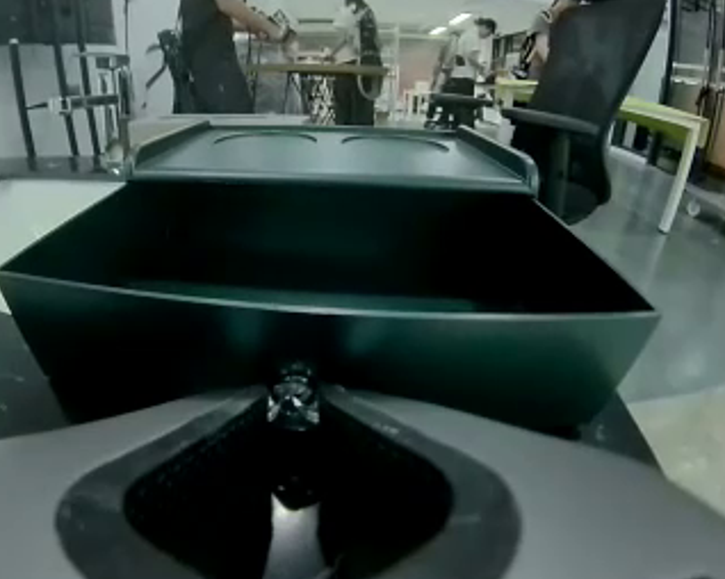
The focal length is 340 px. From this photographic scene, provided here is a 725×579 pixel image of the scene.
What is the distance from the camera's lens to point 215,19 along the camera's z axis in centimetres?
103.1

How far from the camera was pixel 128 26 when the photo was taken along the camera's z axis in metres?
1.794

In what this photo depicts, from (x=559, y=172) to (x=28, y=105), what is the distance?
2478 millimetres

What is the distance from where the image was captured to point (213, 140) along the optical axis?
210 mm

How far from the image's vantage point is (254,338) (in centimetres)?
11.4

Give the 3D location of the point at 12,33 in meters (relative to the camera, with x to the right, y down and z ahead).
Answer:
(-1.759, -1.249, 0.887)

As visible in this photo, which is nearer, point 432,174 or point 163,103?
point 432,174

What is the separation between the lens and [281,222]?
19.6 centimetres

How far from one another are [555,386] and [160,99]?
328.9 centimetres

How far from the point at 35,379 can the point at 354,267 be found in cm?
18.4

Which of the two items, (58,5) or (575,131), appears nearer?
(575,131)

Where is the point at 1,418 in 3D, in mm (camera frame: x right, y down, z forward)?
(-150, 66, 100)

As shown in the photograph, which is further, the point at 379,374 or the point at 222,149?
the point at 222,149

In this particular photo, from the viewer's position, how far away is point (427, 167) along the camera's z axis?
18.4 centimetres

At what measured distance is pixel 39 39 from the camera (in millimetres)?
1056

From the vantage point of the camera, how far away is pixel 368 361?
0.121 m

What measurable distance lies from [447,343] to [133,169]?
0.179m

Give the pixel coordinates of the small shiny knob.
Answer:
(295, 397)
